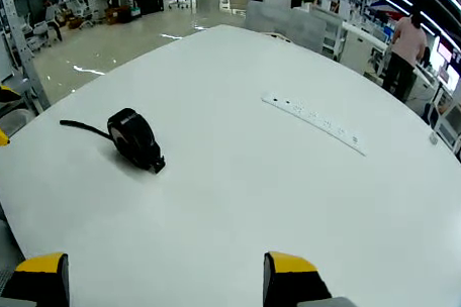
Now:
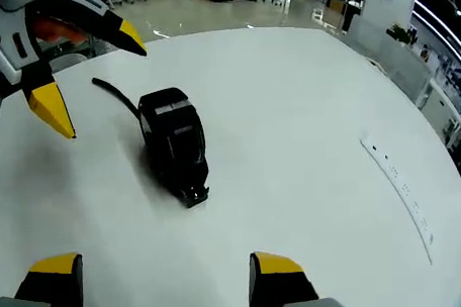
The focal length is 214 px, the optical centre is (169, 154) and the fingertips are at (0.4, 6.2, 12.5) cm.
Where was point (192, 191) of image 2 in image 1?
[154, 162]
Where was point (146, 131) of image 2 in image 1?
[117, 138]
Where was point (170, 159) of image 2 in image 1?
[137, 147]
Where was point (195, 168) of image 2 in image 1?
[151, 148]
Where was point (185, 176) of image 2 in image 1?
[148, 155]
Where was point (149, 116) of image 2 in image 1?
[118, 127]
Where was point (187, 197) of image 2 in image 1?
[153, 167]
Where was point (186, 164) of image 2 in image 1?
[146, 148]
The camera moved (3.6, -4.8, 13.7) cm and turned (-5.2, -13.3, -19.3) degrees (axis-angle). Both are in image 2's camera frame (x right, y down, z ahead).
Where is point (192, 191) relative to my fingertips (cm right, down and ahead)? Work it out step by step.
Same point in image 1: (154, 162)
Lens distortion: small
Without the rotation = (154, 162) rotated by (5.2, 13.3, 19.3) degrees = (205, 146)
Shift in y = 146 - 191 = -45 px
Pixels from centre = 146 - 154 = -8 px
Depth = (focal length * move down - pixels from centre * move ahead) / shift = (214 * (-4.8) - (-8) * 13.7) / (-45) = (-1027.2 - (-109.6)) / (-45) = -917.6 / (-45) = 20.4 cm
Right of the camera = (x - centre x) * depth / focal length = (192 - 169) * 20.4 / 214 = 2.2 cm
Down from the camera = (y - centre y) * depth / focal length = (191 - 154) * 20.4 / 214 = 3.5 cm
Offset = (right, down, depth) - fingertips = (2.2, 3.5, 20.4) - (0.4, 6.2, 12.5) = (1.8, -2.7, 7.9) cm
Would the fingertips close on that exact spot? no
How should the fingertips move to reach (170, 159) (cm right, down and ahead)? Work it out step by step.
Same point in image 1: (137, 147)
Lens distortion: small
Without the rotation = (137, 147) rotated by (5.2, 13.3, 19.3) degrees = (193, 126)
Shift in y = 126 - 159 = -33 px
Pixels from centre = 126 - 154 = -28 px
Depth = (focal length * move down - pixels from centre * move ahead) / shift = (214 * (-4.8) - (-28) * 13.7) / (-33) = (-1027.2 - (-383.6)) / (-33) = -643.6 / (-33) = 19.5 cm
Right of the camera = (x - centre x) * depth / focal length = (170 - 169) * 19.5 / 214 = 0.1 cm
Down from the camera = (y - centre y) * depth / focal length = (159 - 154) * 19.5 / 214 = 0.5 cm
Offset = (right, down, depth) - fingertips = (0.1, 0.5, 19.5) - (0.4, 6.2, 12.5) = (-0.3, -5.7, 7.0) cm
Would the fingertips close on that exact spot? no
